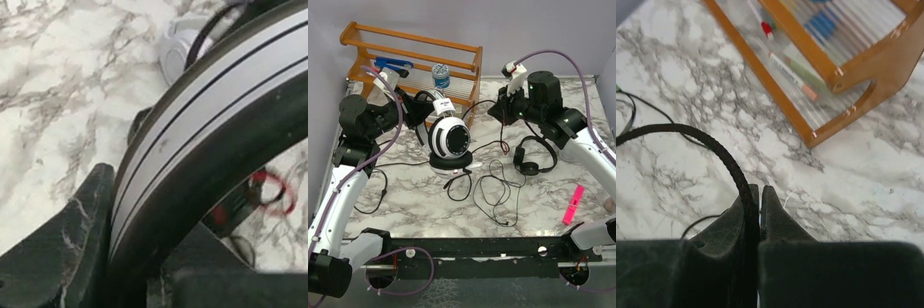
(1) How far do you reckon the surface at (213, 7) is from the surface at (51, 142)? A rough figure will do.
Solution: 40 centimeters
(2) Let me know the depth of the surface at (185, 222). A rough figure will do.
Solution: 8 centimeters
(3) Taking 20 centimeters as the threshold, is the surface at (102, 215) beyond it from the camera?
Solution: No
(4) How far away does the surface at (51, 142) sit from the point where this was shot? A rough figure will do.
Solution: 61 centimeters
